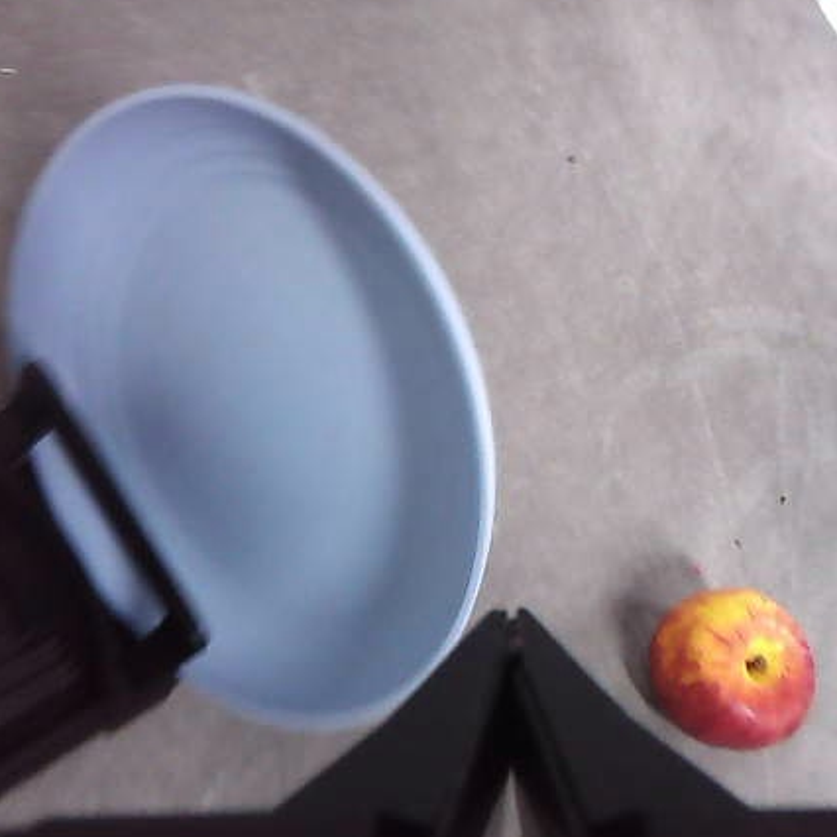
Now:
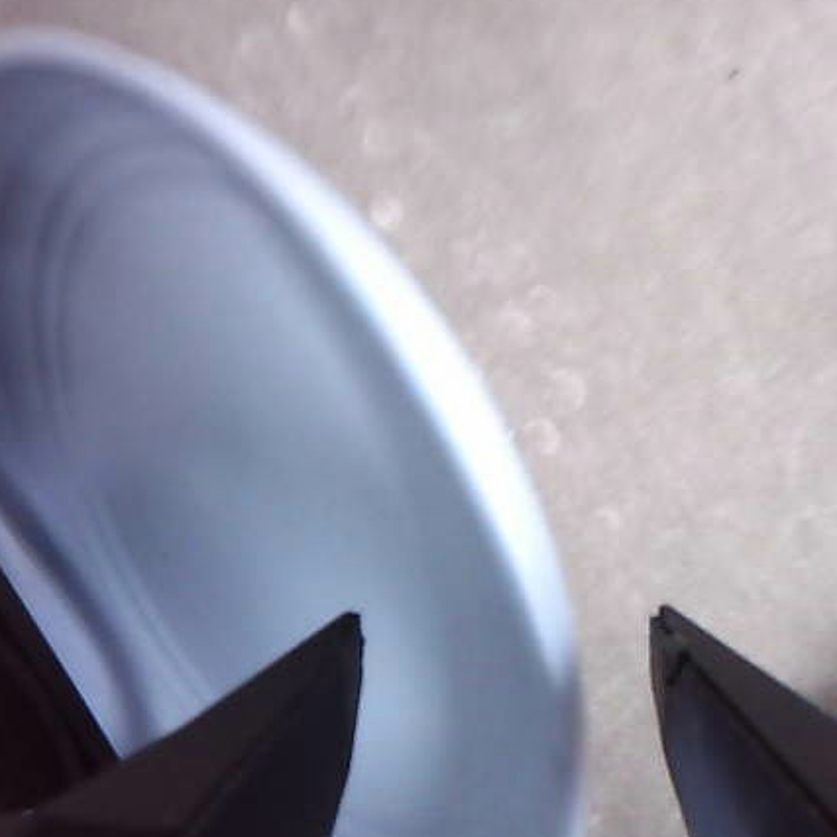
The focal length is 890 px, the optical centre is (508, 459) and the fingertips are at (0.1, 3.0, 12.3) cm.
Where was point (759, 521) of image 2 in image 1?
[583, 478]
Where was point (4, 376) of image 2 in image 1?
[77, 320]
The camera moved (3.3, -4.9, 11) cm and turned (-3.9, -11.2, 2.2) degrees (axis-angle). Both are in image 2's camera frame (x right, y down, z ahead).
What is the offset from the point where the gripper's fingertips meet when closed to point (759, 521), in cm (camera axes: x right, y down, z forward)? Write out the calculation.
Match in image 1: (583, 478)
Lens distortion: small
Corrected for the turn = (583, 478) rotated by (3.9, 11.2, -2.2) degrees = (763, 410)
Disparity in y = 410 − 521 = -111 px
Pixels from centre = 410 − 459 = -49 px
Depth = (focal length × move down − pixels from centre × move ahead) ÷ disparity = (890 × (-4.9) − (-49) × 11) ÷ (-111) = (-4361 − (-539)) ÷ (-111) = -3822 ÷ (-111) = 34.4 cm
Right of the camera = (x − centre x) × depth ÷ focal length = (759 − 508) × 34.4 ÷ 890 = 9.7 cm
Down from the camera = (y − centre y) × depth ÷ focal length = (521 − 459) × 34.4 ÷ 890 = 2.4 cm
From the fingertips = (right, down, depth) − fingertips = (9.7, 2.4, 34.4) − (0.1, 3.0, 12.3) = (9.6, -0.6, 22.1) cm
Is that point where the fingertips would close? no
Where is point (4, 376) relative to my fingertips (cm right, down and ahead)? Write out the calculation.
Match in image 1: (77, 320)
Lens distortion: small
Corrected for the turn = (77, 320) rotated by (3.9, 11.2, -2.2) degrees = (266, 282)
Disparity in x = 266 − 4 = 262 px
Pixels from centre = 266 − 508 = -242 px
Depth = (focal length × move right − pixels from centre × move ahead) ÷ disparity = (890 × 3.3 − (-242) × 11) ÷ 262 = (2937 − (-2662)) ÷ 262 = 5599 ÷ 262 = 21.4 cm
Right of the camera = (x − centre x) × depth ÷ focal length = (4 − 508) × 21.4 ÷ 890 = -12.1 cm
Down from the camera = (y − centre y) × depth ÷ focal length = (376 − 459) × 21.4 ÷ 890 = -2.0 cm
From the fingertips = (right, down, depth) − fingertips = (-12.1, -2.0, 21.4) − (0.1, 3.0, 12.3) = (-12.2, -5.0, 9.1) cm
Is that point where the fingertips would close? no
